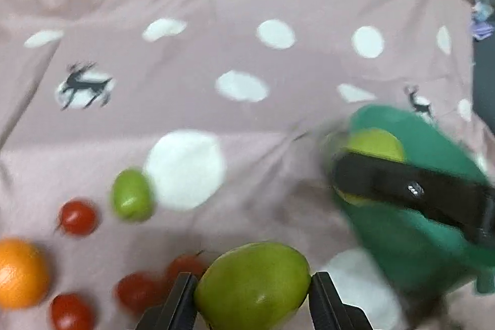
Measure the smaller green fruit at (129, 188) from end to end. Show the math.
Actual size ≈ 4.0 cm
Edges: (125, 169), (138, 222)
Apparent size = √((138 - 125)² + (222 - 169)²) = 55 px
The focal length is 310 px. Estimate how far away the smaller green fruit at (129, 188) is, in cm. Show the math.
Depth = focal length × actual size / apparent size = 310 × 4.0 / 55 = 22.5 cm
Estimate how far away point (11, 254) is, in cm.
13.8
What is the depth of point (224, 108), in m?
0.347
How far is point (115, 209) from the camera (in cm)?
20.8
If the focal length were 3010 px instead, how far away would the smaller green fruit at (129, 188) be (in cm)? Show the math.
Depth = focal length × actual size / apparent size = 3010 × 4.0 / 55 = 218.9 cm
